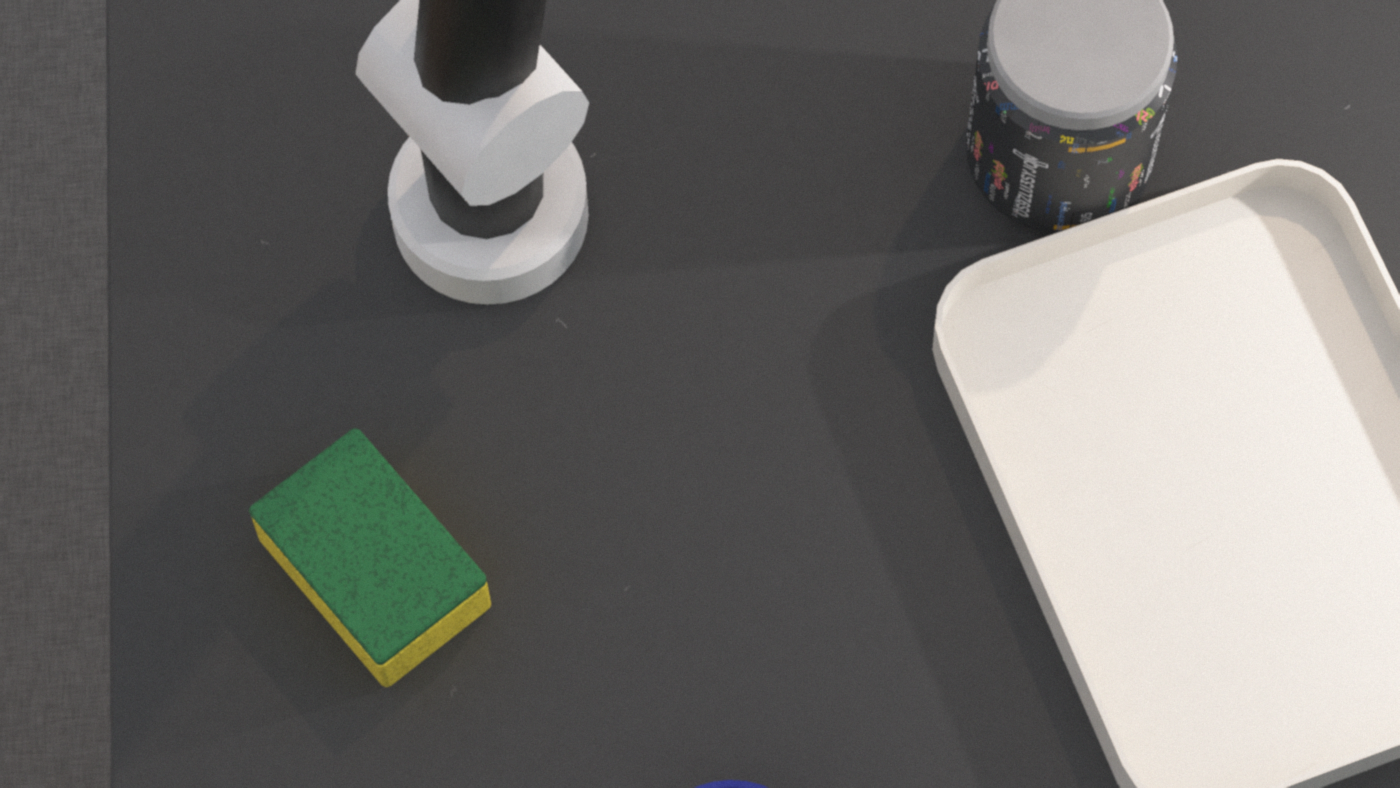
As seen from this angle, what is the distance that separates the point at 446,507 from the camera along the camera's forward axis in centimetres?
167.6

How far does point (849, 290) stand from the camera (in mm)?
1715

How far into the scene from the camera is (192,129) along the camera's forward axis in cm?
175.0

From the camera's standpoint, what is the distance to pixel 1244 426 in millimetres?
1685

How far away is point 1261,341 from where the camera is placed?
170.0cm

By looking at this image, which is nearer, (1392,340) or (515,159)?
(515,159)

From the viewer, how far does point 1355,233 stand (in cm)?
170.5

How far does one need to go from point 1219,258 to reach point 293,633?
462 millimetres

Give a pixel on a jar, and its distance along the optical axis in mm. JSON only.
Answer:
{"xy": [1069, 107], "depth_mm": 1615}

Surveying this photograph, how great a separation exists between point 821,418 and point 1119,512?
0.14 meters

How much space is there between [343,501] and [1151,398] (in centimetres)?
37.2

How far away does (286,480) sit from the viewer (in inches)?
64.61

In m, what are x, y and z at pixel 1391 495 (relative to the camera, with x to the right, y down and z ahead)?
(0.314, 0.046, 1.671)

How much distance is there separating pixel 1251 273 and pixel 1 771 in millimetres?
1095

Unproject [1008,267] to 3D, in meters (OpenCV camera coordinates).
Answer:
(0.143, -0.059, 1.705)

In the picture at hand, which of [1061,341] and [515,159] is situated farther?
[1061,341]

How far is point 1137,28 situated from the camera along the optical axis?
1.63 m
